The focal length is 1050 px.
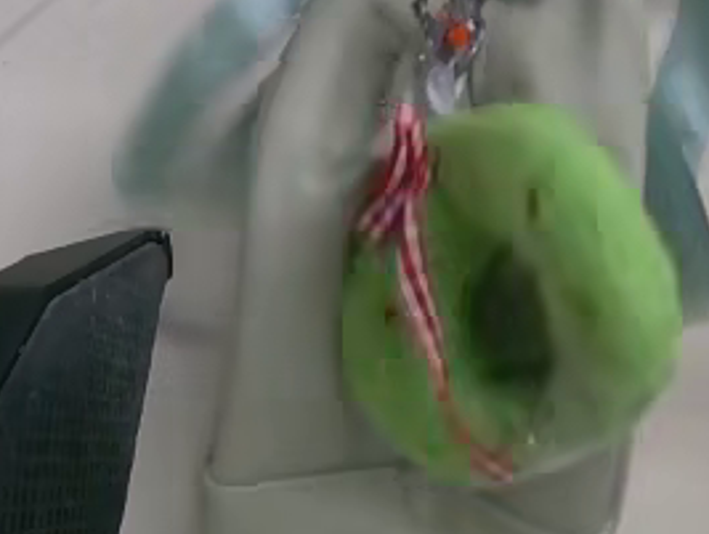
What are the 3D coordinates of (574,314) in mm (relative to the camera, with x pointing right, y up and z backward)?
(37, -8, -175)

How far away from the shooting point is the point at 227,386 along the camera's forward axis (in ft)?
0.764

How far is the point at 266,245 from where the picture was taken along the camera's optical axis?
213mm

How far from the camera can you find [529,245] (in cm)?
17.8

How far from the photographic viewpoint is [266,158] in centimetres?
21.0

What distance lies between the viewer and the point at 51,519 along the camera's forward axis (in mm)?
76

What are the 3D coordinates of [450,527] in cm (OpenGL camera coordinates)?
(2.2, -5.9, -24.2)

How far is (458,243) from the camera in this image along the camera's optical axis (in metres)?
0.189

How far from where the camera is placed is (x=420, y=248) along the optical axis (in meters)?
0.192

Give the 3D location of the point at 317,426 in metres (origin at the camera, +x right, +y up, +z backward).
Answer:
(-0.008, -0.034, -0.232)

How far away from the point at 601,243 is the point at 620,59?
0.180ft

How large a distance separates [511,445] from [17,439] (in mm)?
135

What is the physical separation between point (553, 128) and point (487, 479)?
0.233ft

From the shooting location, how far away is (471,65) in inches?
8.05

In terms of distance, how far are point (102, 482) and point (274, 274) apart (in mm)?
130

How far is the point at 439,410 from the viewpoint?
0.197 metres

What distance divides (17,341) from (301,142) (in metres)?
0.139
